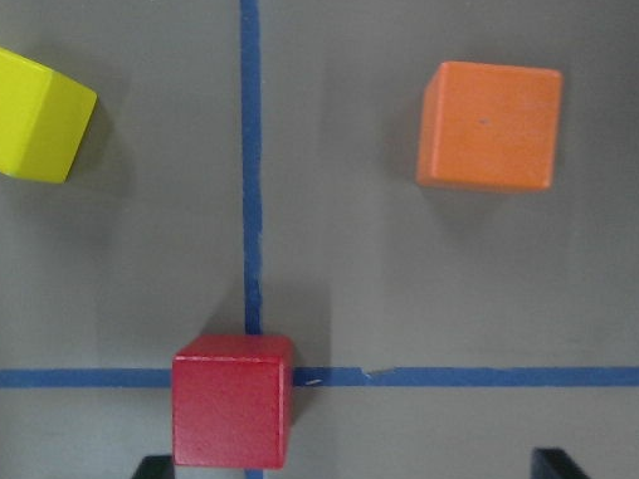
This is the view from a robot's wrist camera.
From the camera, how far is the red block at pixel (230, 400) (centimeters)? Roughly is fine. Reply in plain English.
The red block at pixel (230, 400) appears at a camera distance of 25 cm.

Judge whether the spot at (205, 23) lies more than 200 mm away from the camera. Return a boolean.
true

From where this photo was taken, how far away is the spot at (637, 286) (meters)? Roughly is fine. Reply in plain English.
From the viewpoint of this photo, the spot at (637, 286) is 0.29 m away.

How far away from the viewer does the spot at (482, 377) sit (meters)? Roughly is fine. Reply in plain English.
From the viewpoint of this photo, the spot at (482, 377) is 0.29 m away.

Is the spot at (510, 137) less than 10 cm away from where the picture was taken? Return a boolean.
false

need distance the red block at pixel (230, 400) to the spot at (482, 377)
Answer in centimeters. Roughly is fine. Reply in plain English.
The red block at pixel (230, 400) and the spot at (482, 377) sit about 13 cm from each other.

